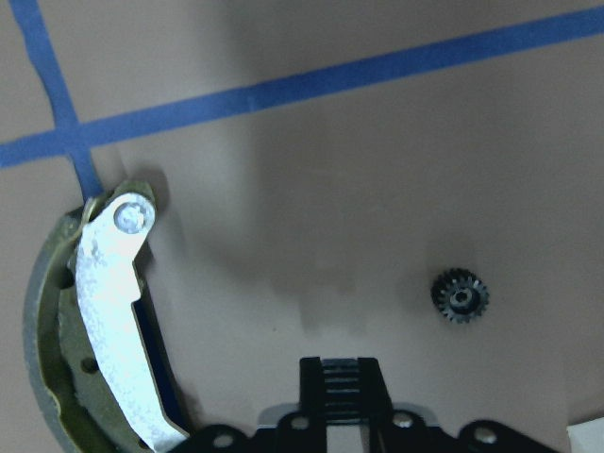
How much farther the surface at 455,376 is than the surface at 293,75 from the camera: 3.6 centimeters.
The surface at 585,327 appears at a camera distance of 19.7 centimeters.
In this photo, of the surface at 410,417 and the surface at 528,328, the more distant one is the surface at 528,328.
